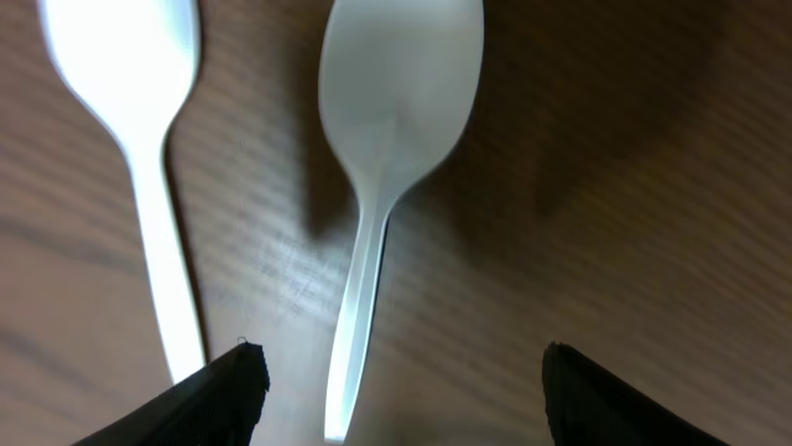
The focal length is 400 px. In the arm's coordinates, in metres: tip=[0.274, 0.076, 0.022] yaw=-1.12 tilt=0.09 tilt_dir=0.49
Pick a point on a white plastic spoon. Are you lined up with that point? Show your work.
White plastic spoon: at (402, 48)
Going straight down, the gripper lands at: (396, 289)
Error right in the picture ≈ 0.001 m
Error up in the picture ≈ 0.071 m
Picture right, in the arm's axes = (cos(yaw), sin(yaw)) = (cos(-1.12), sin(-1.12)) = (0.436, -0.900)
Picture up, in the arm's axes = (-sin(yaw), cos(yaw)) = (0.900, 0.436)
Move = error right × picture right + error up × picture up = 0.001 × (0.436, -0.900) + 0.071 × (0.900, 0.436) = (0.064, 0.030) m
Target = tip + move = (0.274, 0.076) + (0.064, 0.030) = (0.338, 0.106) m
Distance to move = √(0.064² + 0.030²) = 0.071 m
Lined up (within 0.02 m)? 0.071 ≥ 0.02, so no
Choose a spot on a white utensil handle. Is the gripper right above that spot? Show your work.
White utensil handle: at (168, 279)
Going straight down, the gripper lands at: (396, 289)
Error right in the picture ≈ -0.073 m
Error up in the picture ≈ 0.003 m
Picture right, in the arm's axes = (cos(yaw), sin(yaw)) = (cos(-1.12), sin(-1.12)) = (0.436, -0.900)
Picture up, in the arm's axes = (-sin(yaw), cos(yaw)) = (0.900, 0.436)
Move = error right × picture right + error up × picture up = -0.073 × (0.436, -0.900) + 0.003 × (0.900, 0.436) = (-0.029, 0.067) m
Target = tip + move = (0.274, 0.076) + (-0.029, 0.067) = (0.245, 0.143) m
Distance to move = √((-0.029)² + 0.067²) = 0.073 m
Lined up (within 0.02 m)? 0.073 ≥ 0.02, so no
